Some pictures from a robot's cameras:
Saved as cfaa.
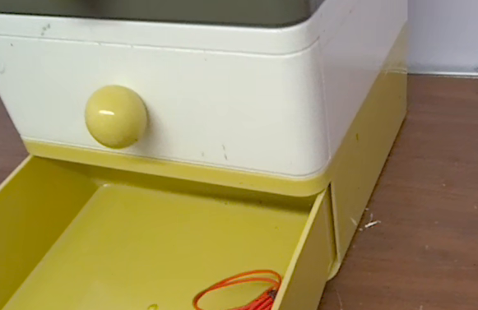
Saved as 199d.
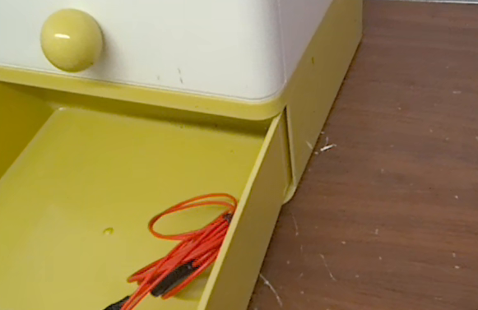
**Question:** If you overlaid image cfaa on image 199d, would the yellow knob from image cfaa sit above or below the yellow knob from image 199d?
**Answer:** Below

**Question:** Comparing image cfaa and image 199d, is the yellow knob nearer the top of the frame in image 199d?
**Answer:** Yes

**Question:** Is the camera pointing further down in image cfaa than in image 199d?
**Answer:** No

